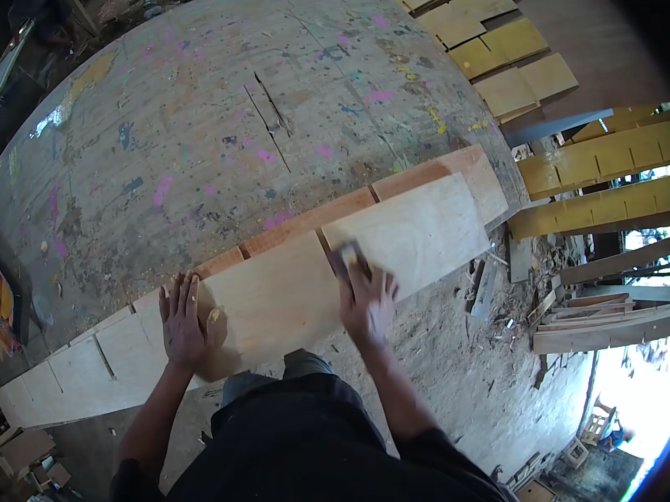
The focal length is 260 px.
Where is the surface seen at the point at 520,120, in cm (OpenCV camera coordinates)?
(109.7, -76.1, 106.1)

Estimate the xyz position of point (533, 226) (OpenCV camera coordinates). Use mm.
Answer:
(1557, -204, 1561)

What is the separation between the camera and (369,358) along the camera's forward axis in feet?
1.379

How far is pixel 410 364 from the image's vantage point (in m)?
1.443

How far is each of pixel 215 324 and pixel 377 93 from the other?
66.5 cm

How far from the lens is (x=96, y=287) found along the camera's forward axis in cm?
41.5

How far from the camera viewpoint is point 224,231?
1.623 feet

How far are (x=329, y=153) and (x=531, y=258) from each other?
1933 mm

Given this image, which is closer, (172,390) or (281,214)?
(172,390)

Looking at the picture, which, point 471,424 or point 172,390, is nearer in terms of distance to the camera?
point 172,390

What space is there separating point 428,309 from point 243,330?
1.276 meters

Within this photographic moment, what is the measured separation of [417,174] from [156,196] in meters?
0.596

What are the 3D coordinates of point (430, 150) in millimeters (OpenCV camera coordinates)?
(250, -257, 597)

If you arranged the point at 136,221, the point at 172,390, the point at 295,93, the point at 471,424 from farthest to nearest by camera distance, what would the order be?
the point at 471,424, the point at 295,93, the point at 136,221, the point at 172,390

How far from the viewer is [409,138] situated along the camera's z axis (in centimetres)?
58.8

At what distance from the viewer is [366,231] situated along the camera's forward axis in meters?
0.502

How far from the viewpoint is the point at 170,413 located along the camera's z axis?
0.317 m

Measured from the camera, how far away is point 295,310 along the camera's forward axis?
472 mm

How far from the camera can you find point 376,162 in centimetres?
56.5

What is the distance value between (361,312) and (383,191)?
0.267 meters

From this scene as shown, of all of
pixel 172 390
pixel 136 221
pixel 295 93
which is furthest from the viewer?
pixel 295 93

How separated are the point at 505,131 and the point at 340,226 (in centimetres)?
128.7
